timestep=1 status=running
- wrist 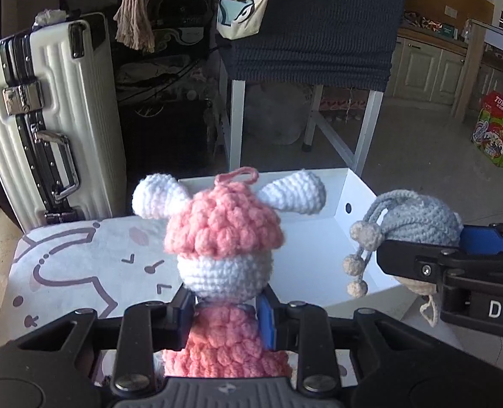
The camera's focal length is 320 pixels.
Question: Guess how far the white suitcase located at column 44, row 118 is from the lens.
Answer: 41.5 cm

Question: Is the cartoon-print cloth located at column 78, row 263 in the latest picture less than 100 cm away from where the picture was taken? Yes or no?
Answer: Yes

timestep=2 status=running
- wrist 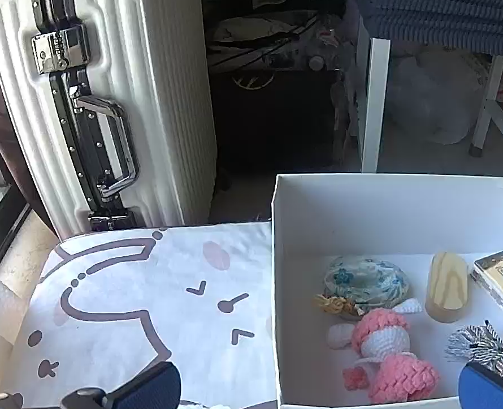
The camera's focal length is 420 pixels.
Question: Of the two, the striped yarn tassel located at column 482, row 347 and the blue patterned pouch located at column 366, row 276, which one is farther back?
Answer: The blue patterned pouch

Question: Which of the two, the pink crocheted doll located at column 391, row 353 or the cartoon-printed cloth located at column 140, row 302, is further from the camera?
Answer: The cartoon-printed cloth

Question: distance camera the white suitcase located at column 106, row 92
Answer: 43.6 cm

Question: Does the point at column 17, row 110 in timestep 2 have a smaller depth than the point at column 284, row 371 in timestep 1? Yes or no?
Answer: No

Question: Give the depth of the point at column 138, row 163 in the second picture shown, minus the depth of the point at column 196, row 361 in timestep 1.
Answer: 37.6 cm

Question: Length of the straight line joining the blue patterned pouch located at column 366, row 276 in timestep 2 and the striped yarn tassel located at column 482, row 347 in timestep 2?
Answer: 13.6 cm

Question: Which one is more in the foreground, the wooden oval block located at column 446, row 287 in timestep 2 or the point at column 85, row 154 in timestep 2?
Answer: The wooden oval block located at column 446, row 287 in timestep 2

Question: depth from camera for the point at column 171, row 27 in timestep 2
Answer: 46.6 cm

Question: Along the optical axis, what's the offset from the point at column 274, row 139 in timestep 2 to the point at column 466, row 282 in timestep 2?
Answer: -35.8 cm

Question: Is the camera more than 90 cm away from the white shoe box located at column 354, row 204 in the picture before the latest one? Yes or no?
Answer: No

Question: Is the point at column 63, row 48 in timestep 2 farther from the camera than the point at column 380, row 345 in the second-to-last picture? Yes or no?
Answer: Yes

